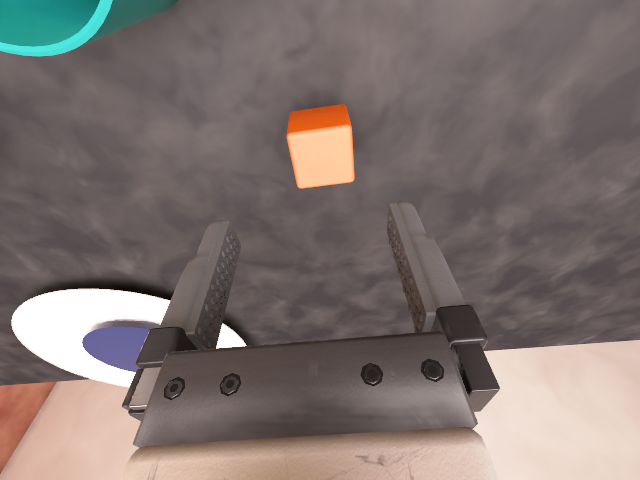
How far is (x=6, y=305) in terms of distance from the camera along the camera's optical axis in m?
0.349

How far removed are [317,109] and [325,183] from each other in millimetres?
50

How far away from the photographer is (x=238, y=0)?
0.519 feet

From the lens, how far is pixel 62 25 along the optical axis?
0.386 feet

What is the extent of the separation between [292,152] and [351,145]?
37 millimetres

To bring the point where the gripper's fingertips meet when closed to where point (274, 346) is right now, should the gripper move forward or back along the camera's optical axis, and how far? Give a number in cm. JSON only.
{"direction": "back", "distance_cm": 6.1}

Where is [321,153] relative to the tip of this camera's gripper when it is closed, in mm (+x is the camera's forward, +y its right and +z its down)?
(49, 5, -47)

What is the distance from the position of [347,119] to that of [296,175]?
0.047m

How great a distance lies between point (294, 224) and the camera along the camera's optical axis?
27.1 centimetres

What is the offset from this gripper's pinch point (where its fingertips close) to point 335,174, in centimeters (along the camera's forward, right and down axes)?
(5.9, 1.5, -3.7)

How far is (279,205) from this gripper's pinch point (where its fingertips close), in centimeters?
13.1

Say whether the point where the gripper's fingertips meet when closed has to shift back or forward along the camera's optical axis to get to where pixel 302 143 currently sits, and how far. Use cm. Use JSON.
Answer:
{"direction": "forward", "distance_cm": 4.4}

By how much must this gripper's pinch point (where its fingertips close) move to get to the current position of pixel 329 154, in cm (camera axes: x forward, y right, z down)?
(4.9, 1.0, -4.7)

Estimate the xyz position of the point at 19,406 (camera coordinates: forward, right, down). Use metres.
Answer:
(2.075, -2.185, 1.211)

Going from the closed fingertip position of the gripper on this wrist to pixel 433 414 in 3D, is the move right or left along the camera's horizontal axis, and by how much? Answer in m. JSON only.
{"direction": "right", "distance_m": 0.026}

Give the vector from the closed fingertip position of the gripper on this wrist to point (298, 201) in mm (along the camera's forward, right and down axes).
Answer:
(122, -15, -27)

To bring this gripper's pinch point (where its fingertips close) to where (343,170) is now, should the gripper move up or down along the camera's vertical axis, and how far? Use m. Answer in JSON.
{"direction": "up", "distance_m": 0.039}

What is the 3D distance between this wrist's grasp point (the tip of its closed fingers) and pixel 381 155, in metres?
0.123

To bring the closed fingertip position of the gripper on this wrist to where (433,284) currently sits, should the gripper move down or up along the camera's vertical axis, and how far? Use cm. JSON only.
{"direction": "down", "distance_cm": 2.1}

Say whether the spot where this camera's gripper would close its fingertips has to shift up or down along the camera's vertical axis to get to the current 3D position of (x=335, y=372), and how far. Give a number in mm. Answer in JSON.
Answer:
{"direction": "down", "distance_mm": 36}
